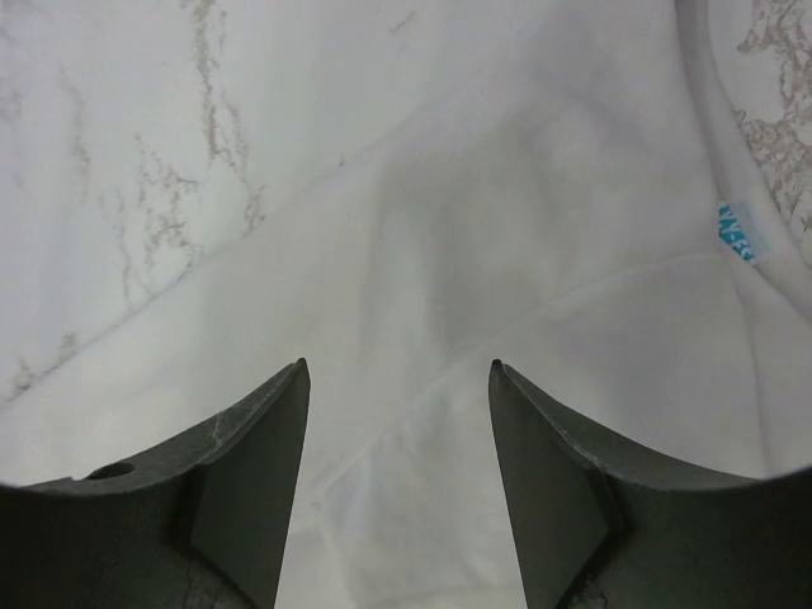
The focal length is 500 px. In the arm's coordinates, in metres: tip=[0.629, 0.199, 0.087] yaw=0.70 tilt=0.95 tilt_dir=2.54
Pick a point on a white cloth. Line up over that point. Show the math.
White cloth: at (530, 225)
Where the gripper would land: (451, 360)
Offset right in the picture ≈ 0.034 m
Offset up in the picture ≈ 0.055 m
Picture right, in the arm's axes = (cos(yaw), sin(yaw)) = (cos(0.70), sin(0.70)) = (0.765, 0.644)
Picture up, in the arm's axes = (-sin(yaw), cos(yaw)) = (-0.644, 0.765)
Move = offset right × picture right + offset up × picture up = 0.034 × (0.765, 0.644) + 0.055 × (-0.644, 0.765) = (-0.009, 0.064) m
Goal = tip + move = (0.629, 0.199) + (-0.009, 0.064) = (0.620, 0.263) m
Distance to move = √((-0.009)² + 0.064²) = 0.065 m
Lined up before the move (within 0.02 m)? 0.065 ≥ 0.02, so no
